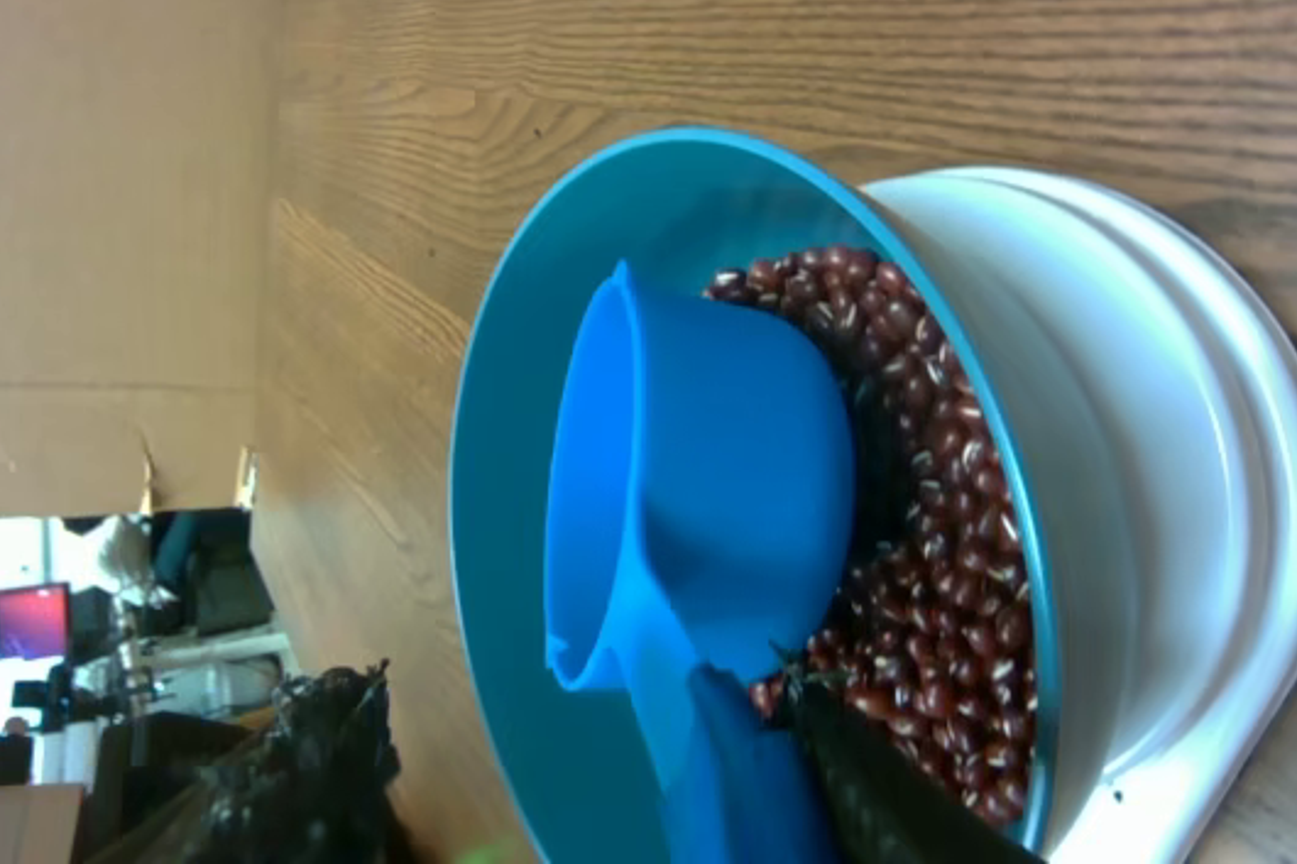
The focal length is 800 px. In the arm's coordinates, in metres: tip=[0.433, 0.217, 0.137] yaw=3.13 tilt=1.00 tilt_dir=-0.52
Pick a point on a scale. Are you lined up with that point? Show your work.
Scale: at (1170, 338)
Spot straight below the gripper: (974, 606)
Offset right in the picture ~ 0.025 m
Offset up in the picture ~ 0.049 m
Picture right, in the arm's axes = (cos(yaw), sin(yaw)) = (cos(3.13), sin(3.13)) = (-1.000, 0.012)
Picture up, in the arm's axes = (-sin(yaw), cos(yaw)) = (-0.012, -1.000)
Move = offset right * picture right + offset up * picture up = 0.025 * (-1.000, 0.012) + 0.049 * (-0.012, -1.000) = (-0.026, -0.049) m
New position = tip + move = (0.433, 0.217) + (-0.026, -0.049) = (0.407, 0.168) m
Distance to move = sqrt((-0.026)**2 + (-0.049)**2) = 0.055 m
Lined up (within 0.02 m)? 0.055 >= 0.02, so no
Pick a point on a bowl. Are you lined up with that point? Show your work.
Bowl: at (693, 199)
Spot straight below the gripper: (974, 606)
Offset right in the picture ~ -0.050 m
Offset up in the picture ~ 0.082 m
Picture right, in the arm's axes = (cos(yaw), sin(yaw)) = (cos(3.13), sin(3.13)) = (-1.000, 0.012)
Picture up, in the arm's axes = (-sin(yaw), cos(yaw)) = (-0.012, -1.000)
Move = offset right * picture right + offset up * picture up = -0.050 * (-1.000, 0.012) + 0.082 * (-0.012, -1.000) = (0.049, -0.083) m
New position = tip + move = (0.433, 0.217) + (0.049, -0.083) = (0.482, 0.134) m
Distance to move = sqrt(0.049**2 + (-0.083)**2) = 0.096 m
Lined up (within 0.02 m)? 0.096 >= 0.02, so no
